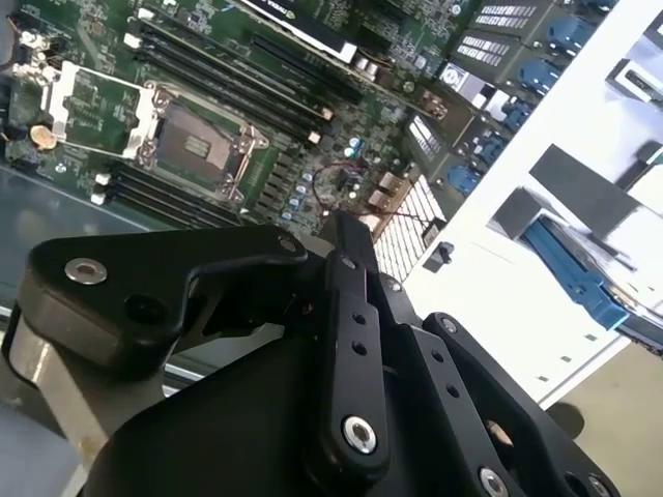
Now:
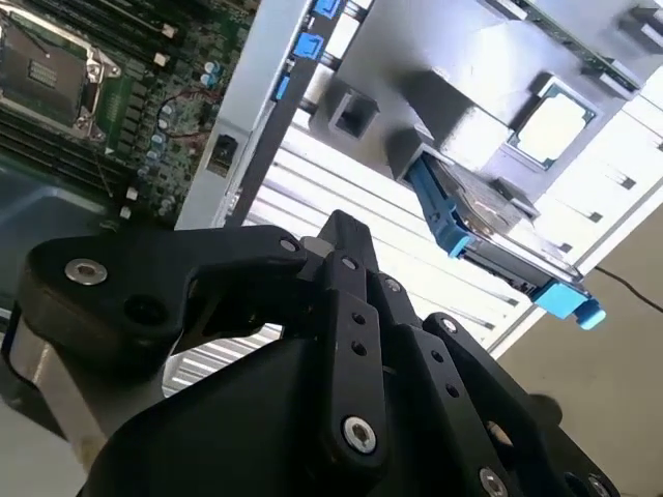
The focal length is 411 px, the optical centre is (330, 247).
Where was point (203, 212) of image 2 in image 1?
hidden
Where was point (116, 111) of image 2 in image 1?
[257, 177]
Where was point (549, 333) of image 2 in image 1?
hidden
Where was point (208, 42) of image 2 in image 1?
[353, 119]
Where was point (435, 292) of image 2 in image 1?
[522, 329]
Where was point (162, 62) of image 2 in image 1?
[315, 140]
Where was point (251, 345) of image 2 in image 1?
hidden
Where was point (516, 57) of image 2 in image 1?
[627, 128]
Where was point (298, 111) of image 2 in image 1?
[419, 173]
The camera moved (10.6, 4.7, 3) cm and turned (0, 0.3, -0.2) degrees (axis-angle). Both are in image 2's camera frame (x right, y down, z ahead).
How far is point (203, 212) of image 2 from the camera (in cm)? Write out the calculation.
In image 1: hidden, so can't triangulate
Depth by eye ≈ 20.4 cm
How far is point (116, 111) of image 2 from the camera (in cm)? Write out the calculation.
In image 1: (257, 177)
Lens distortion: small
With the camera's turn undone = (257, 177) rotated by (0, -0.3, 0.2) degrees = (255, 177)
Disparity in x = 255 − 116 = 139 px
Pixels from centre = 255 − 330 = -75 px
Depth = (focal length × move right − pixels from centre × move ahead) ÷ disparity = (411 × 10.6 − (-75) × 3) ÷ 139 = (4356.6 − (-225)) ÷ 139 = 4581.6 ÷ 139 = 33.0 cm
